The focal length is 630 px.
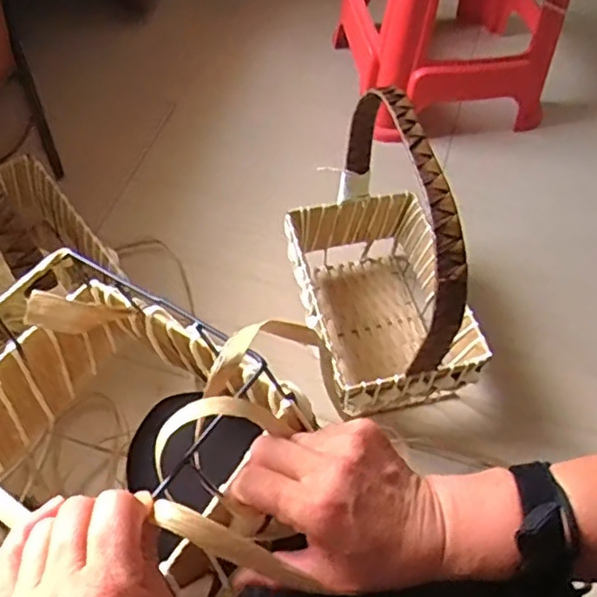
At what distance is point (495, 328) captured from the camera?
1.292 meters

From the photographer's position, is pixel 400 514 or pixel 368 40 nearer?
pixel 400 514

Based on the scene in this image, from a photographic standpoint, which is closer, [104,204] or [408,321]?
[408,321]

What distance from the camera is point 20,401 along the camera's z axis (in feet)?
1.580

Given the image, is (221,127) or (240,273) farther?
(221,127)

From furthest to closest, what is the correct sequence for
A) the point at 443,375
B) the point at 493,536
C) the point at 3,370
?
the point at 443,375 → the point at 3,370 → the point at 493,536

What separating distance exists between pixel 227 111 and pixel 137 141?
214 mm

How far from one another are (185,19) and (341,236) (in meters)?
0.849

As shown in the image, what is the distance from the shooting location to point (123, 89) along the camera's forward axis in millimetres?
1499

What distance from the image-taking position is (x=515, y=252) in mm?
1193

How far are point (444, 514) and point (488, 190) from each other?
3.593 ft

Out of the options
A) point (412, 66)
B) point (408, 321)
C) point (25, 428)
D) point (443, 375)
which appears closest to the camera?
point (25, 428)

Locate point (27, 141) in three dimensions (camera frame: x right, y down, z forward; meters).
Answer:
(-0.573, -0.333, 1.328)

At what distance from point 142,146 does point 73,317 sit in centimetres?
107.4

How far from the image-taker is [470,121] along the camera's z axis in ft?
4.836

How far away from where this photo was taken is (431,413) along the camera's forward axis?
1.020m

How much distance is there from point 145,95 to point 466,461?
1.090 meters

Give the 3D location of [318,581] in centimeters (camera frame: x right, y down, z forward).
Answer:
(1.1, 15.8, 35.1)

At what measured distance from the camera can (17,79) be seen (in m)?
1.408

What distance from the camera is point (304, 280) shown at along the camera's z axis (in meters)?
0.991

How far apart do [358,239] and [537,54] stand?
0.609 m

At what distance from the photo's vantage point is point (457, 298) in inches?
28.39

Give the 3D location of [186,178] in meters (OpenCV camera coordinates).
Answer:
(-0.240, -0.257, 1.343)
